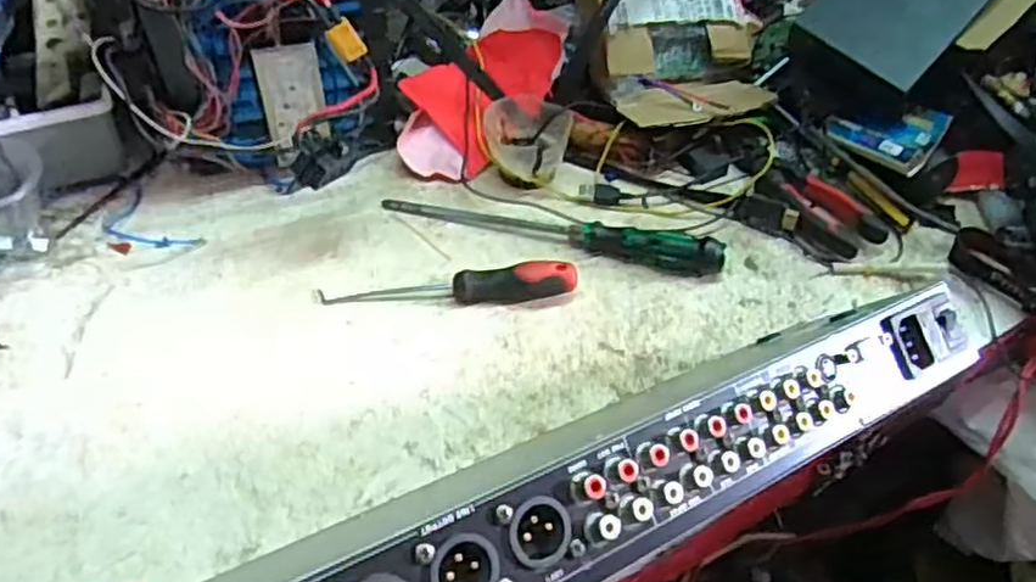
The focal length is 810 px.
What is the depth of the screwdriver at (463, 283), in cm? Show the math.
Edges: (322, 304), (578, 276)
True span across the line of sight: about 16.2 cm
Apparent span = sqrt((578 - 322)^2 + (304 - 276)^2) = 258 px
Depth = focal length * true span / apparent span = 810 * 16.2 / 258 = 50.9 cm
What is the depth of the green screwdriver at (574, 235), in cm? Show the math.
Edges: (383, 209), (725, 250)
True span across the line of sight: about 23.8 cm
Apparent span = sqrt((725 - 383)^2 + (250 - 209)^2) = 344 px
Depth = focal length * true span / apparent span = 810 * 23.8 / 344 = 56.0 cm
